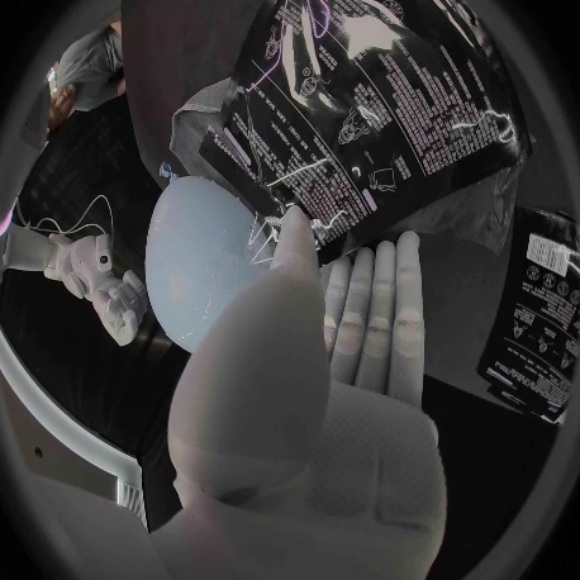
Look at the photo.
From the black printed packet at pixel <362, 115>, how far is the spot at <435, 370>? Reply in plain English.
Roughly 10.4 in in a straight line.
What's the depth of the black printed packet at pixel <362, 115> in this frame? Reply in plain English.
Roughly 2.6 in.
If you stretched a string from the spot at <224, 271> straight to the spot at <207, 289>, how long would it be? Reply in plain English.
Close to 0.9 in.
